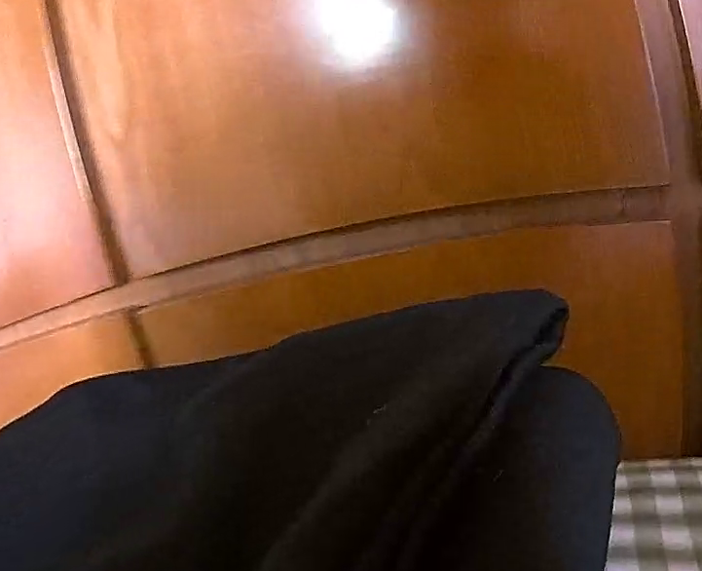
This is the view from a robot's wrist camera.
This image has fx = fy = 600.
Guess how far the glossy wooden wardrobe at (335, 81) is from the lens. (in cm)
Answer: 33.7 cm
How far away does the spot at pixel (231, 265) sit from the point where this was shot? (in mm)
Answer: 382 mm
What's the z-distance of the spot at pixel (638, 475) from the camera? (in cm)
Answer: 29.7 cm
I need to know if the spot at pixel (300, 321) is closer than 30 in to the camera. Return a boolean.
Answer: true
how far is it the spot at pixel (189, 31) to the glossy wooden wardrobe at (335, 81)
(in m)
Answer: 0.101 m
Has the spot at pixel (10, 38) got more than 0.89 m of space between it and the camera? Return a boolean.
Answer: false
